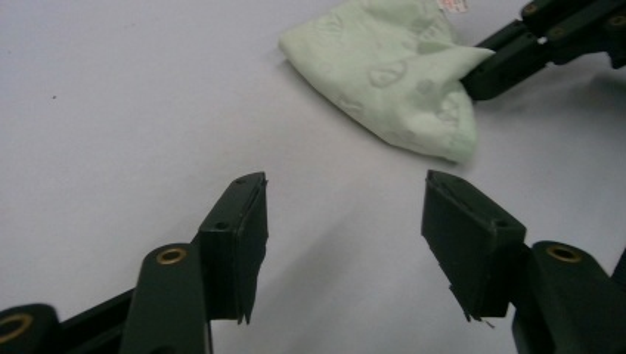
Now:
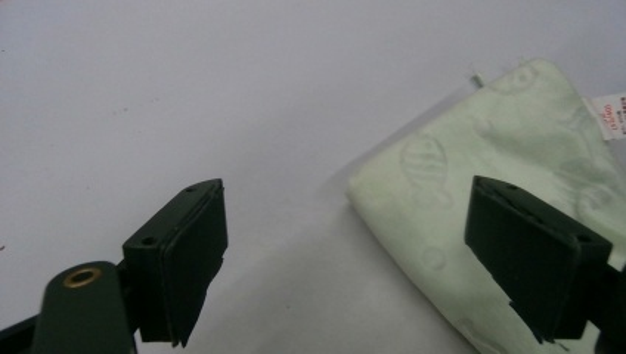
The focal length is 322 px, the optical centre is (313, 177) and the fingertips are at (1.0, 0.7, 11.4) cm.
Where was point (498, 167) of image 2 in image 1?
[374, 28]
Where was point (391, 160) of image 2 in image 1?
[308, 26]
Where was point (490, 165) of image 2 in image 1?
[370, 28]
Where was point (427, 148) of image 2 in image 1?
[330, 18]
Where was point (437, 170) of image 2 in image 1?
[337, 31]
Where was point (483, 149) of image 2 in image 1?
[365, 19]
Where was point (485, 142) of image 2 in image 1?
[366, 14]
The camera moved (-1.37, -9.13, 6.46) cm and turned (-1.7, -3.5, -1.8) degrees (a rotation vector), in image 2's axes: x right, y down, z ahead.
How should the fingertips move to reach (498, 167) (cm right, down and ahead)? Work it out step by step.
Match in image 1: (374, 28)
Lens distortion: small
With the camera's turn undone = (374, 28) rotated by (1.7, 3.5, 1.8) degrees = (401, 16)
Disparity in y = 16 - 167 = -151 px
Pixels from centre = 16 - 177 = -161 px
Depth = (focal length * move down - pixels from centre * move ahead) / disparity = (322 * (-9.13) - (-161) * 6.46) / (-151) = (-2939.86 - (-1040.06)) / (-151) = -1899.8 / (-151) = 12.6 cm
Right of the camera = (x - centre x) * depth / focal length = (498 - 313) * 12.6 / 322 = 7.2 cm
Down from the camera = (y - centre y) * depth / focal length = (167 - 177) * 12.6 / 322 = -0.4 cm
Offset = (right, down, depth) - fingertips = (7.2, -0.4, 12.6) - (1.0, 0.7, 11.4) = (6.2, -1.1, 1.2) cm
Between the fingers? no
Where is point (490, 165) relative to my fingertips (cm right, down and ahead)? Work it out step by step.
Match in image 1: (370, 28)
Lens distortion: small
With the camera's turn undone = (370, 28) rotated by (1.7, 3.5, 1.8) degrees = (396, 16)
Disparity in y = 16 - 165 = -149 px
Pixels from centre = 16 - 177 = -161 px
Depth = (focal length * move down - pixels from centre * move ahead) / disparity = (322 * (-9.13) - (-161) * 6.46) / (-149) = (-2939.86 - (-1040.06)) / (-149) = -1899.8 / (-149) = 12.8 cm
Right of the camera = (x - centre x) * depth / focal length = (490 - 313) * 12.8 / 322 = 7.0 cm
Down from the camera = (y - centre y) * depth / focal length = (165 - 177) * 12.8 / 322 = -0.5 cm
Offset = (right, down, depth) - fingertips = (7.0, -0.5, 12.8) - (1.0, 0.7, 11.4) = (6.0, -1.2, 1.4) cm
Between the fingers? no
